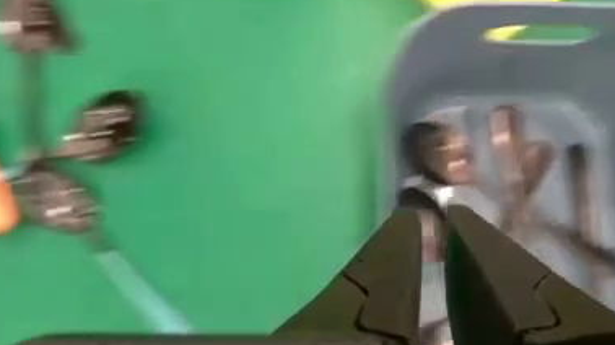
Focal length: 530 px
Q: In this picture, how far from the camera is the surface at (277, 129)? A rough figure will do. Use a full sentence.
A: From where the picture was taken, the surface at (277, 129) is about 15 inches away.
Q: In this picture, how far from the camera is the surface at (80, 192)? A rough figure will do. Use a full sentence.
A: From where the picture was taken, the surface at (80, 192) is about 15 inches away.
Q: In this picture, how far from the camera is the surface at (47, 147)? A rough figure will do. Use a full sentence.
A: From where the picture was taken, the surface at (47, 147) is about 15 inches away.
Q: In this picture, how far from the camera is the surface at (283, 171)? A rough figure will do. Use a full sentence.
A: From where the picture was taken, the surface at (283, 171) is about 15 inches away.
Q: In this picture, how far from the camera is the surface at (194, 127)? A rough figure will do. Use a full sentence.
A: From where the picture was taken, the surface at (194, 127) is about 15 inches away.
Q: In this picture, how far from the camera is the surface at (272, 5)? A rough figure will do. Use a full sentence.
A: From where the picture was taken, the surface at (272, 5) is about 15 inches away.
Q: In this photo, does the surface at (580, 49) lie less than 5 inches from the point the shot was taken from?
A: No
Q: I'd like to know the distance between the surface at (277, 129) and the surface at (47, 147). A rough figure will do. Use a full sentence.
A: Between the surface at (277, 129) and the surface at (47, 147), the distance is 6 inches.
